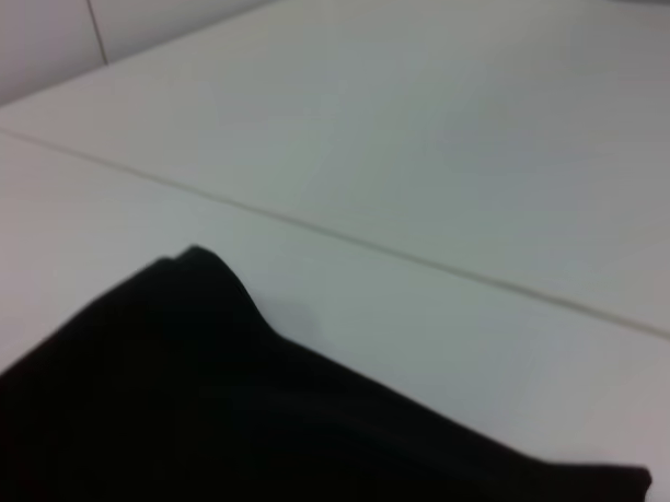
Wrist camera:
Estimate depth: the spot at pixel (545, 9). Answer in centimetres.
79.4 centimetres.

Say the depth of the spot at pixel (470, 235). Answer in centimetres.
39.6 centimetres.

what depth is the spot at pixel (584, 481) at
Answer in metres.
0.241 metres.

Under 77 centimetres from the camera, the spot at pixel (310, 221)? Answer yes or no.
Yes.

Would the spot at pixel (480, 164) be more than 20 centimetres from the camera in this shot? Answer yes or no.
Yes.

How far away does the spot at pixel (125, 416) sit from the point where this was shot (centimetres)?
28.8 centimetres.

